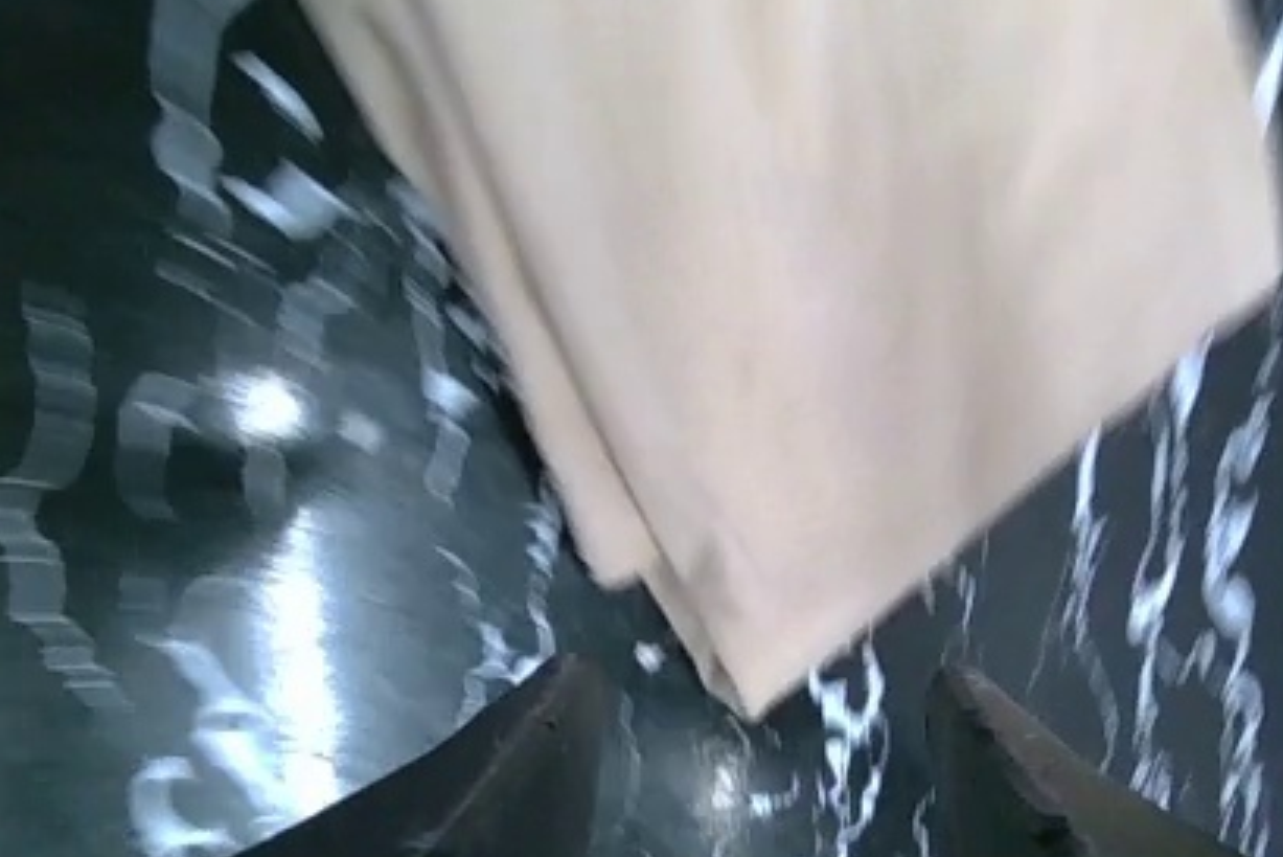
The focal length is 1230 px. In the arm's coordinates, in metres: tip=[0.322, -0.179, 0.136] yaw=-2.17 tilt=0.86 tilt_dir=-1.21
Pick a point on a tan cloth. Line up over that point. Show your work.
Tan cloth: at (820, 111)
Going straight down, the gripper lands at: (403, 517)
Gap right in the picture ≈ 0.099 m
Gap up in the picture ≈ 0.092 m
Picture right, in the arm's axes = (cos(yaw), sin(yaw)) = (cos(-2.17), sin(-2.17)) = (-0.564, -0.826)
Picture up, in the arm's axes = (-sin(yaw), cos(yaw)) = (0.826, -0.564)
Move = gap right × picture right + gap up × picture up = 0.099 × (-0.564, -0.826) + 0.092 × (0.826, -0.564) = (0.020, -0.134) m
Target = tip + move = (0.322, -0.179) + (0.020, -0.134) = (0.342, -0.313) m
Length of the move = √(0.020² + (-0.134)²) = 0.135 m
Lined up to begin with (within 0.02 m)? 0.135 ≥ 0.02, so no
